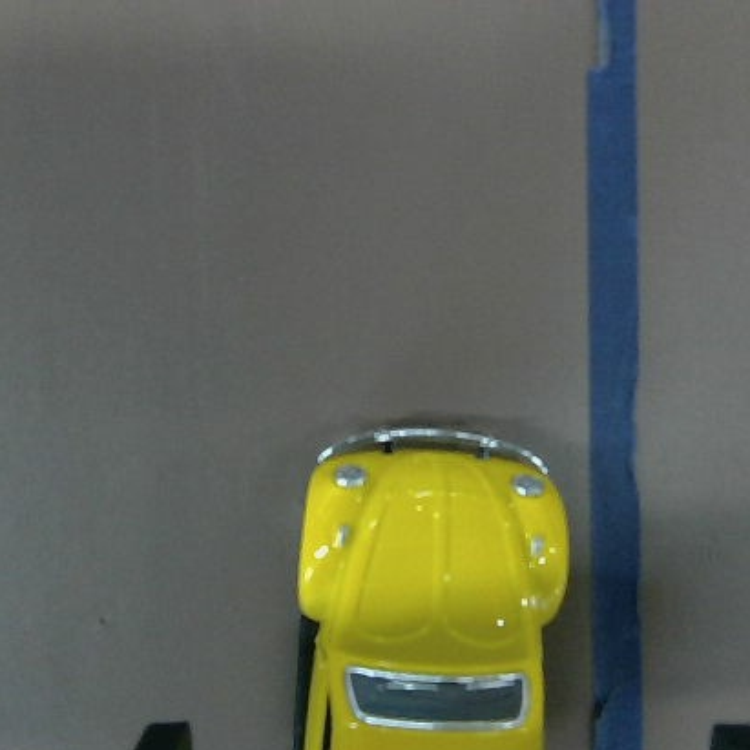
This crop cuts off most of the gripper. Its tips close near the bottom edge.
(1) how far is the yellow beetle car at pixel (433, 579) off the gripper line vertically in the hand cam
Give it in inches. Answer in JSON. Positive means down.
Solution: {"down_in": -1.4}
